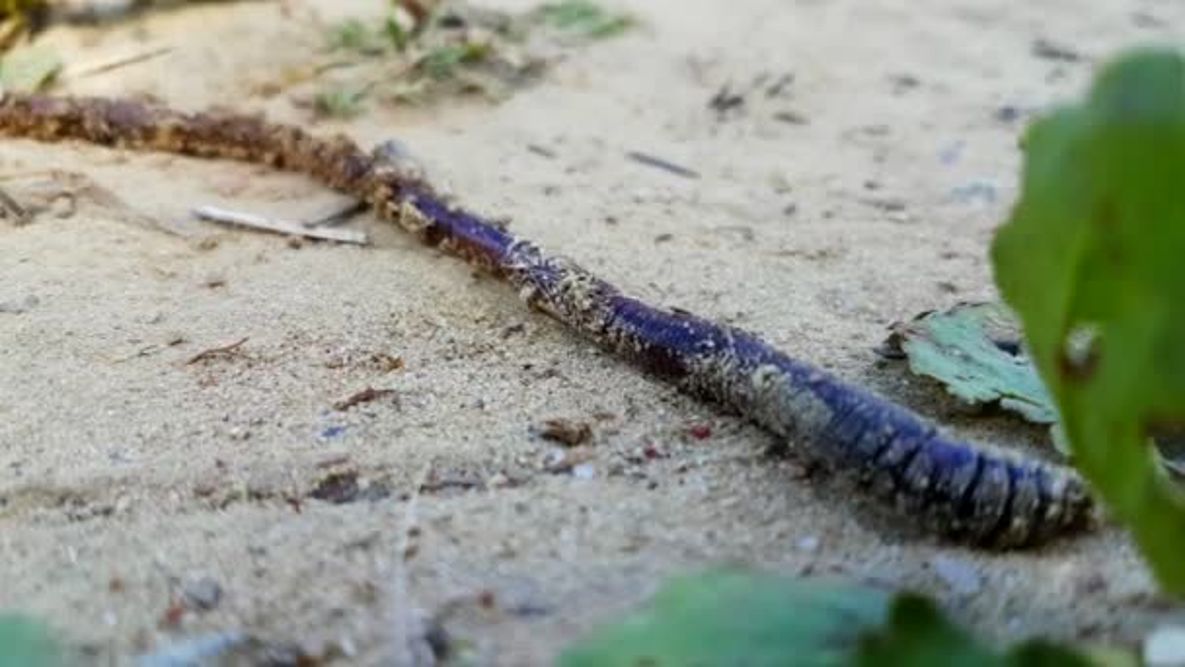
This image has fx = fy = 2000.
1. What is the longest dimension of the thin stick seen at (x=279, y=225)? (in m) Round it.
0.02 m
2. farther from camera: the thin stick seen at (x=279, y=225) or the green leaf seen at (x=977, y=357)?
the thin stick
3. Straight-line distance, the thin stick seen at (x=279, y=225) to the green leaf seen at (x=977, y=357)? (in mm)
83 mm
